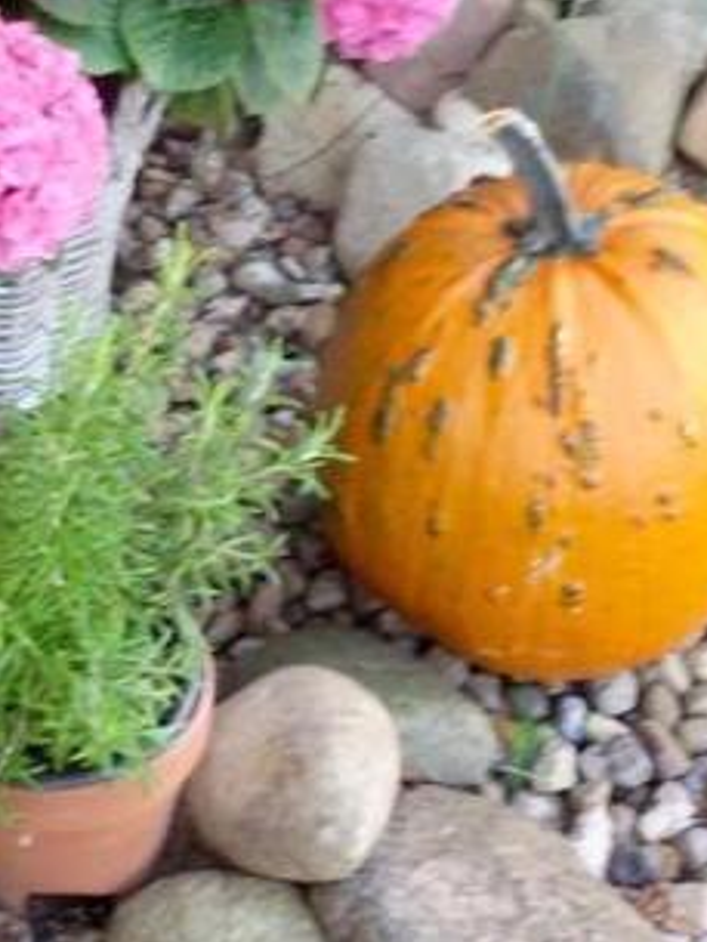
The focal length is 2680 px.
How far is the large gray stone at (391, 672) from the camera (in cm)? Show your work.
Edges: (247, 650), (488, 782)
Physical size ≈ 20.1 cm
Size in the image = √((488 − 247)² + (782 − 650)²) = 275 px
Distance from the camera = focal length × physical size ÷ size in the image = 2680 × 20.1 ÷ 275 = 195.9 cm
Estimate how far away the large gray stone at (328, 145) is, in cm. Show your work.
Edges: (348, 68), (280, 196)
Physical size ≈ 13.3 cm
Size in the image = √((348 − 280)² + (196 − 68)²) = 145 px
Distance from the camera = focal length × physical size ÷ size in the image = 2680 × 13.3 ÷ 145 = 245.8 cm
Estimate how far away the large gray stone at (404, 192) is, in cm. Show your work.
Edges: (332, 226), (488, 113)
Physical size ≈ 17.1 cm
Size in the image = √((488 − 332)² + (226 − 113)²) = 193 px
Distance from the camera = focal length × physical size ÷ size in the image = 2680 × 17.1 ÷ 193 = 237.5 cm
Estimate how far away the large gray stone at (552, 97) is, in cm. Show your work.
Edges: (474, 67), (620, 158)
Physical size ≈ 15.5 cm
Size in the image = √((620 − 474)² + (158 − 67)²) = 172 px
Distance from the camera = focal length × physical size ÷ size in the image = 2680 × 15.5 ÷ 172 = 241.5 cm
